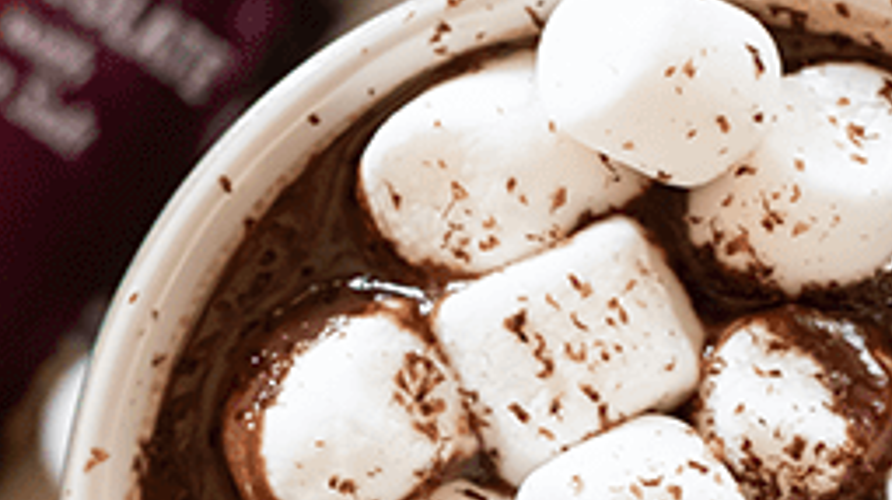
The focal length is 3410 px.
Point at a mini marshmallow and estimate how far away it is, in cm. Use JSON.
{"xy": [484, 173], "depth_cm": 24.0}
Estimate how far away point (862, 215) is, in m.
0.236
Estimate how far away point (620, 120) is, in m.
0.232
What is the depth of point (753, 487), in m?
0.238
